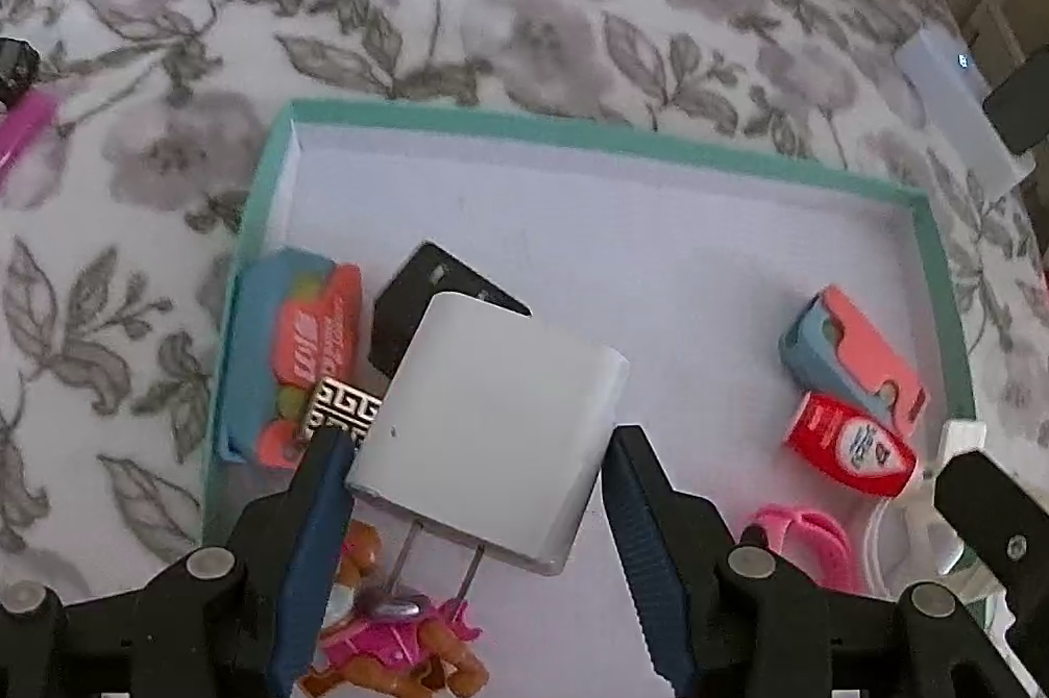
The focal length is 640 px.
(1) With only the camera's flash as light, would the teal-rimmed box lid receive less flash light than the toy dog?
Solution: yes
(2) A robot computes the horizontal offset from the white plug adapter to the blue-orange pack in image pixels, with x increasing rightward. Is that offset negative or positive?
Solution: negative
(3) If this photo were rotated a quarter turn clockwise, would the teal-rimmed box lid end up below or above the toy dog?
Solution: below
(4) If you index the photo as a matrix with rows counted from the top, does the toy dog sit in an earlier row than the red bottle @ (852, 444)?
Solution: no
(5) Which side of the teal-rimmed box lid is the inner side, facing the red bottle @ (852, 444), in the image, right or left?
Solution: right
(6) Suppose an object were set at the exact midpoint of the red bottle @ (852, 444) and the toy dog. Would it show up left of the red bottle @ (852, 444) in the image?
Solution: yes
